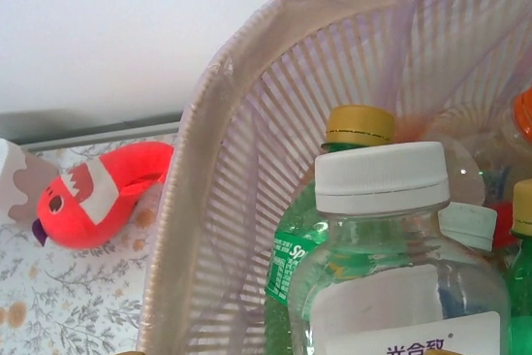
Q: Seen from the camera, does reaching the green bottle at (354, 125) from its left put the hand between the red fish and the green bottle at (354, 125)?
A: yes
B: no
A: A
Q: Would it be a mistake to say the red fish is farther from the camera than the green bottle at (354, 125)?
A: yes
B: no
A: B
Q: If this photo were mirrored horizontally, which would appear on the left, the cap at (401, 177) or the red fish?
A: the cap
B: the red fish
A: A
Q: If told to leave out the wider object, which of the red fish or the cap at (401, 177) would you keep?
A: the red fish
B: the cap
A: B
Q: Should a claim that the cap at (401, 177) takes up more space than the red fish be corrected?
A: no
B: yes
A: B
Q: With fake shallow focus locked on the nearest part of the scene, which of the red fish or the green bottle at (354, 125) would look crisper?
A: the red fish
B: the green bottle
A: B
